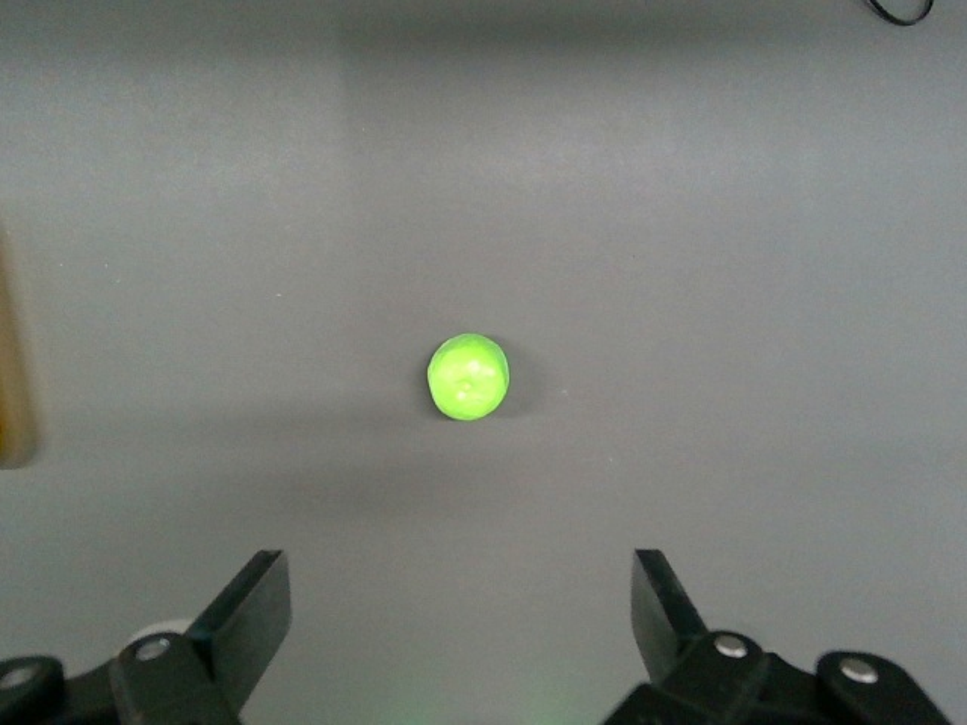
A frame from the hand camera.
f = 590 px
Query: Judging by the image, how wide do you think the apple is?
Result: 7.4 cm.
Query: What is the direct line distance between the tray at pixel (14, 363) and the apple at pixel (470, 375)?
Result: 46.0 cm.
